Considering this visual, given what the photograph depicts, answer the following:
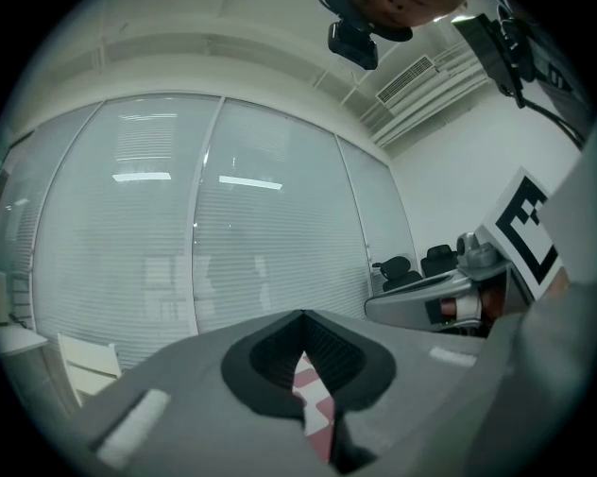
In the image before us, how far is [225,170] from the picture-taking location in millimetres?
625

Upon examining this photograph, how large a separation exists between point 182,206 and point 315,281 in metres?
0.709

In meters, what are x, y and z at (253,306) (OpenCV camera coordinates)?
(-0.186, 0.282, 0.544)

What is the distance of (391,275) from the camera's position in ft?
2.350

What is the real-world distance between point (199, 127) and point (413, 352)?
1.074 m

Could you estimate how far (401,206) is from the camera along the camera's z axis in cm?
155.5

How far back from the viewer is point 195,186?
536mm

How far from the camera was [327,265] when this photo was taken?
767 mm

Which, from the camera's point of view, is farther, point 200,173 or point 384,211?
point 384,211

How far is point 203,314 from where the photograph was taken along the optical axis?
44.7 cm

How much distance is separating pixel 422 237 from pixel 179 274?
2263 mm

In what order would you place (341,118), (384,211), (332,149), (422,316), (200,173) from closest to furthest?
(422,316)
(200,173)
(332,149)
(384,211)
(341,118)

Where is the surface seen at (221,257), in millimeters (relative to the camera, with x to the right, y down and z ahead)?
(-312, 77, 535)

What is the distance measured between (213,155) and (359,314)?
4.062 ft

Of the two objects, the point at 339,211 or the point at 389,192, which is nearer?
the point at 339,211

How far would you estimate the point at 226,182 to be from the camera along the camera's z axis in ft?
2.019

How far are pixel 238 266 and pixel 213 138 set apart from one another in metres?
0.714

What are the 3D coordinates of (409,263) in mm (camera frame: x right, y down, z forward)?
(778, 173, 841)

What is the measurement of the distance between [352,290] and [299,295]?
37.2cm

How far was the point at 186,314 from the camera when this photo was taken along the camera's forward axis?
41.2 cm

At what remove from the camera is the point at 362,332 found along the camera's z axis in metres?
0.068

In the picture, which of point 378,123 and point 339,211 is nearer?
point 339,211

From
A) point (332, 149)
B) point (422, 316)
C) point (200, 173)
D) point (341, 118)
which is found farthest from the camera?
point (341, 118)
